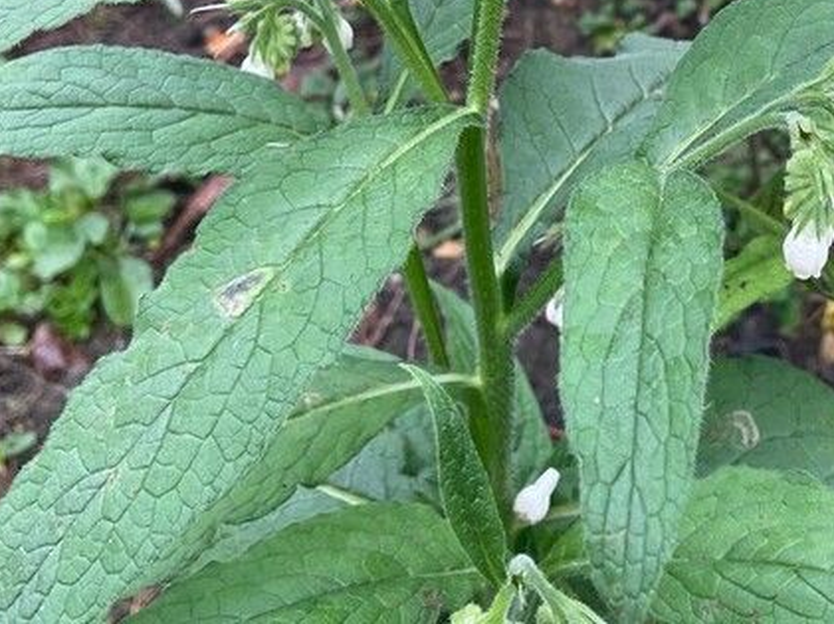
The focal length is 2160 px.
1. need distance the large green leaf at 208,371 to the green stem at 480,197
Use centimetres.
13.3 cm
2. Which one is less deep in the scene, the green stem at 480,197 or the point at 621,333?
The point at 621,333
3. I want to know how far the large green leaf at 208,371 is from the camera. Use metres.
0.566 m
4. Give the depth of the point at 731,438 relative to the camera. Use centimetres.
74.5 cm
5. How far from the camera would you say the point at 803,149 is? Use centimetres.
61.5 cm
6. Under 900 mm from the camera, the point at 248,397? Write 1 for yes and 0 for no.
1
